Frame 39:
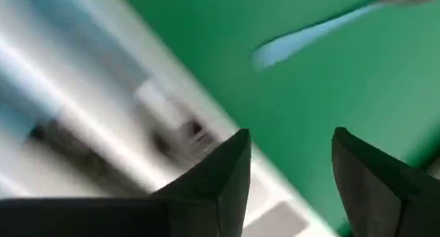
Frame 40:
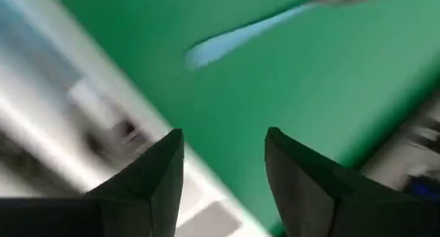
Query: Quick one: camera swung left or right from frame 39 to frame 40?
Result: right
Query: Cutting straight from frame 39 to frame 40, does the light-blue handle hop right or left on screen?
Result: left
